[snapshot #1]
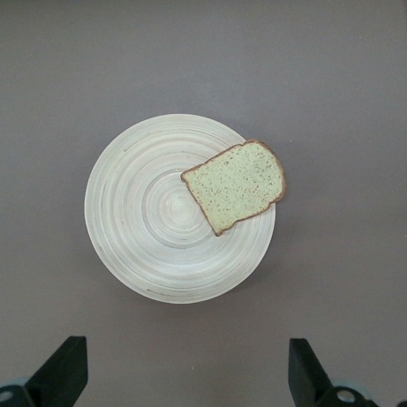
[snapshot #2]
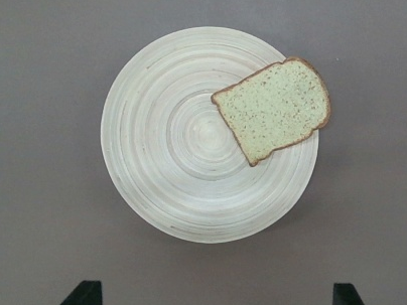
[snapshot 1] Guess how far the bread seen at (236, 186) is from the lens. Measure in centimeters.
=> 52.2
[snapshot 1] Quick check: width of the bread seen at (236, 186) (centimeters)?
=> 14.2
